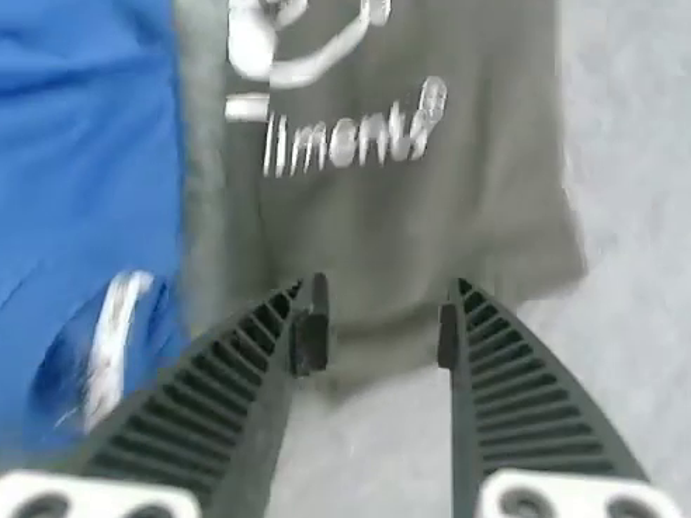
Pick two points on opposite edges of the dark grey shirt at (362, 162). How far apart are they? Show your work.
Actual size ≈ 15.3 cm
Edge pixels: (227, 169), (561, 154)
Apparent size = √((561 - 227)² + (169 - 154)²) = 334 px
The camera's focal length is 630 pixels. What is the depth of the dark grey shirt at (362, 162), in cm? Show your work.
Distance from the camera = focal length · actual size / apparent size = 630 · 15.3 / 334 = 28.9 cm
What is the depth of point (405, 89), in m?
0.271
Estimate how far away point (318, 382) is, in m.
0.244
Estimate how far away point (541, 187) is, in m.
0.293
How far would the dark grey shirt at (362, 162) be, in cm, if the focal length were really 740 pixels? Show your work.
Distance from the camera = focal length · actual size / apparent size = 740 · 15.3 / 334 = 33.9 cm
